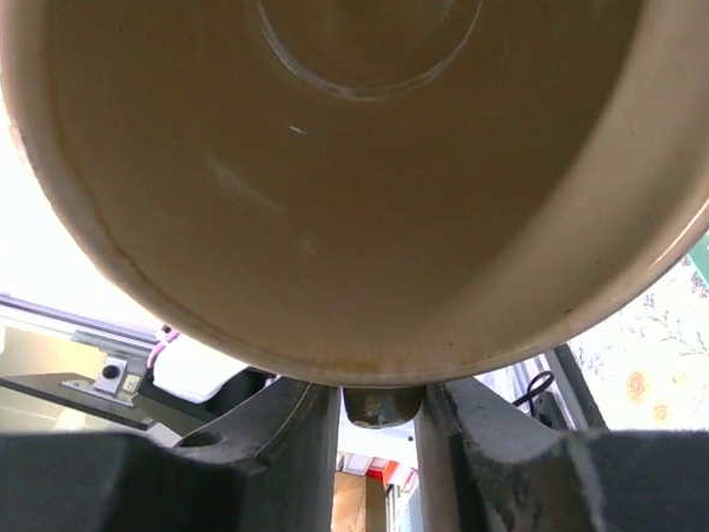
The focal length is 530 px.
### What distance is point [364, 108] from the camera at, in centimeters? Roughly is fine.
Point [364, 108] sits about 12 cm away.

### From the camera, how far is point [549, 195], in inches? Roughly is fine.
4 in or so.

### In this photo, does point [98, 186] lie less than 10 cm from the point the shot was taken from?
Yep

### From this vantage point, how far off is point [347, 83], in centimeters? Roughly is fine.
Depth: 12 cm.

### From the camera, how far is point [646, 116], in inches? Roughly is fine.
Maybe 3 in.

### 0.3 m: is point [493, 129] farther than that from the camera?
Nope

